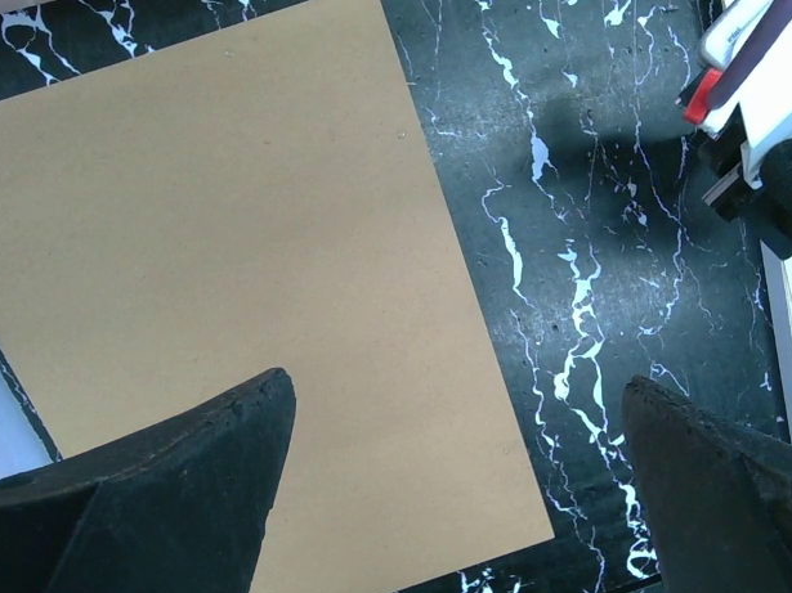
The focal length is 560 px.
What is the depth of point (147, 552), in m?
0.080
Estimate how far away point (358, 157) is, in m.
0.354
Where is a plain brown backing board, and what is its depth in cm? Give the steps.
Pixel: (214, 257)
Edges: (31, 400), (463, 260)
Apparent size = sqrt((463 - 31)**2 + (400 - 260)**2) = 454 px
Real size ~ 30.2 cm
Depth = focal length * real size / apparent size = 560 * 30.2 / 454 = 37.3 cm
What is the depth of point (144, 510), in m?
0.080
